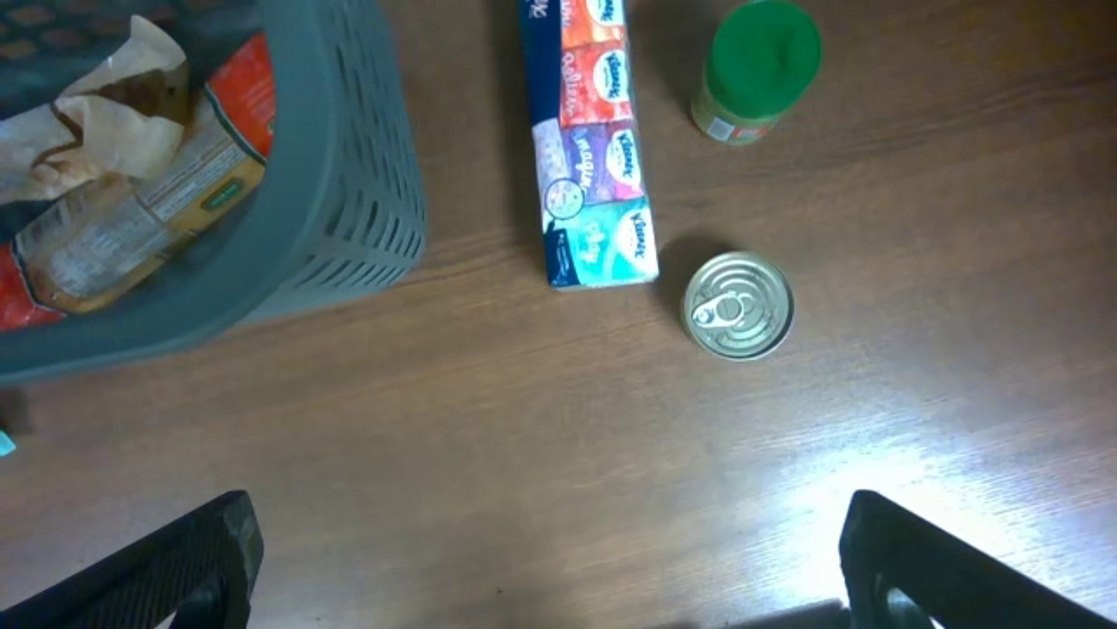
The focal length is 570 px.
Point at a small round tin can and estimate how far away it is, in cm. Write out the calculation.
Location: (733, 304)
Edge pixels: (683, 305), (793, 305)
Apparent span = 793 − 683 = 110 px
Physical span ≈ 7.5 cm
Distance from the camera = focal length × physical span ÷ apparent span = 570 × 7.5 ÷ 110 = 38.9 cm
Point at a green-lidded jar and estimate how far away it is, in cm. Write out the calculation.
Location: (760, 72)
Edge pixels: (709, 49), (802, 95)
Apparent span = √((802 − 709)² + (95 − 49)²) = 104 px
Physical span ≈ 6.3 cm
Distance from the camera = focal length × physical span ÷ apparent span = 570 × 6.3 ÷ 104 = 34.5 cm
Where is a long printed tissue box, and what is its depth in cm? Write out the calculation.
Location: (592, 140)
Edge pixels: (534, 147), (637, 135)
Apparent span = √((637 − 534)² + (147 − 135)²) = 104 px
Physical span ≈ 6.9 cm
Distance from the camera = focal length × physical span ÷ apparent span = 570 × 6.9 ÷ 104 = 37.8 cm
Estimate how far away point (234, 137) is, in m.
0.386
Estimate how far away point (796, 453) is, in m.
0.420
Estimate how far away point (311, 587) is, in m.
0.444
